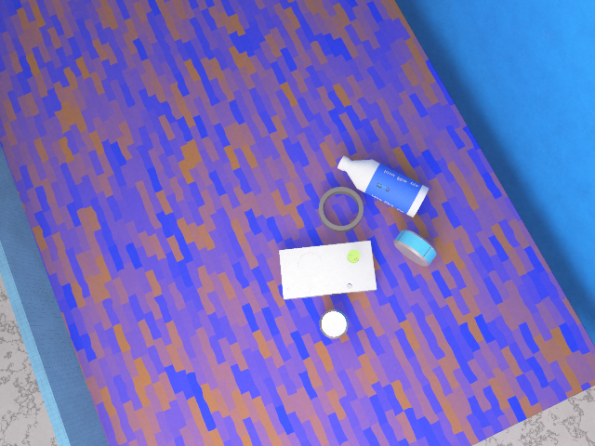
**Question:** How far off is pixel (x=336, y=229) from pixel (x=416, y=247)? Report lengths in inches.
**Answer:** 6.9

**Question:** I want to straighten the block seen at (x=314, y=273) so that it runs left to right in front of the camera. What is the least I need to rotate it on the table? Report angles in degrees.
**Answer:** 6

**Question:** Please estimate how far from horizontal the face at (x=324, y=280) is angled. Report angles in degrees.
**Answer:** 0

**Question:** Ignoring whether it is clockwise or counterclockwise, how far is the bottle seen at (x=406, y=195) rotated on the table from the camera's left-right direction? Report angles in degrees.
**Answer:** 29

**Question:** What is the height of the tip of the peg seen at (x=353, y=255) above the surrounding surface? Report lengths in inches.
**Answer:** 0.9

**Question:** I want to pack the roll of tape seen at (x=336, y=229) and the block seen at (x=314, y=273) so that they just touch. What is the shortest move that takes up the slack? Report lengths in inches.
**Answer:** 1.1

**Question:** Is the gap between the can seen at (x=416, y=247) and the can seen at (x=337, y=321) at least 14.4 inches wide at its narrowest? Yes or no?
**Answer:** No.

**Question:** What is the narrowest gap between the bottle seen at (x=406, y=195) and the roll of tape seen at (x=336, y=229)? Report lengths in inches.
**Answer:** 0.3

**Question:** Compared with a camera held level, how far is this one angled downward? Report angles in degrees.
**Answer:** 78

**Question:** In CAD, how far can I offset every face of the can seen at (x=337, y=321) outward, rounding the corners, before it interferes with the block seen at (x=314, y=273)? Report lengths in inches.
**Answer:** 1.3

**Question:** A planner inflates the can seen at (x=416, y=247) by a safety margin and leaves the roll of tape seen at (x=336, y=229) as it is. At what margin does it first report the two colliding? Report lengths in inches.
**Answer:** 3.3

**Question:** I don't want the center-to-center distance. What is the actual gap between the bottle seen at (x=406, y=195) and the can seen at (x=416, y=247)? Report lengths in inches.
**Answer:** 1.4

